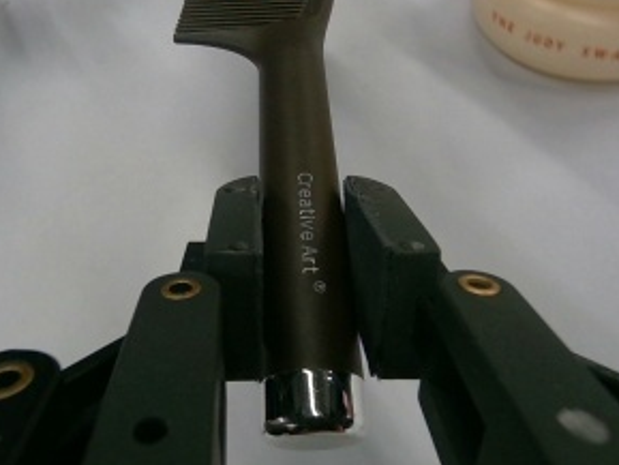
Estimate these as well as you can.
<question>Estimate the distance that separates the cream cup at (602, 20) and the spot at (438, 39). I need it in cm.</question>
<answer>6.9 centimeters</answer>
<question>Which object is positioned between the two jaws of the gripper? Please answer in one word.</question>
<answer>Comb</answer>
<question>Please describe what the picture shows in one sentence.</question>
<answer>A dark gripper is positioned around the handle of a dark comb above a pale surface, with part of a cream-coloured round object bearing lettering visible at the upper right.</answer>
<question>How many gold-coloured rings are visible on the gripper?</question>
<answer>There are three gold-coloured rings visible on the gripper.</answer>
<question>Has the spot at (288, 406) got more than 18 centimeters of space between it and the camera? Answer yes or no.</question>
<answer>No</answer>
